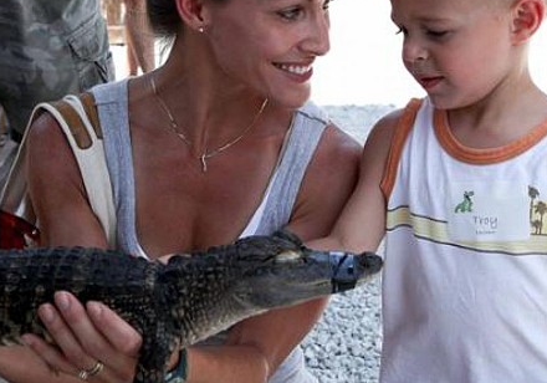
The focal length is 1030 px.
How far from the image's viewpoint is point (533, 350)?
208 centimetres

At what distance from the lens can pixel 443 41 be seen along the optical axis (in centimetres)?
202

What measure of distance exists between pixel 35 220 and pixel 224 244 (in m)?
0.48

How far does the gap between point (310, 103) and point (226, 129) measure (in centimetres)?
21

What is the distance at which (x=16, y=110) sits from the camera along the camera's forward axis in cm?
329

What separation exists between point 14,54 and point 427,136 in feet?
5.12

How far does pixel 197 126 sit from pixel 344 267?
707 millimetres

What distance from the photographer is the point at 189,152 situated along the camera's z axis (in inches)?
96.5

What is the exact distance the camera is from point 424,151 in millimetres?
2163

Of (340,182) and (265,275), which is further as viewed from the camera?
(340,182)

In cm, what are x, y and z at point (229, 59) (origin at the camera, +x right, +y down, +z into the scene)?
(-10, -30, 232)

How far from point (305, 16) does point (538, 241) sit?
697mm

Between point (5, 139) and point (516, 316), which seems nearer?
point (516, 316)

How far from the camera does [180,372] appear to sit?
2070 millimetres

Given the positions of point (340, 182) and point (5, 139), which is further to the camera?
point (5, 139)

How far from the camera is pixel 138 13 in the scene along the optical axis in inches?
263

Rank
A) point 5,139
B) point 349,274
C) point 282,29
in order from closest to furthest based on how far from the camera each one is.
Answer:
point 349,274
point 282,29
point 5,139

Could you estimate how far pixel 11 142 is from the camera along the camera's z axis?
3.88 m

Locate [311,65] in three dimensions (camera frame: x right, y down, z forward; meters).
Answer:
(0.08, -0.28, 2.30)

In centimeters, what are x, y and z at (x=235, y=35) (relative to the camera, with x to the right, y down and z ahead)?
(-8, -35, 229)

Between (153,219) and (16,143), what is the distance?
1.42m

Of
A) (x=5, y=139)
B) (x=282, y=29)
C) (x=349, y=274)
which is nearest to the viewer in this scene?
(x=349, y=274)

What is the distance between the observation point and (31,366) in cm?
214
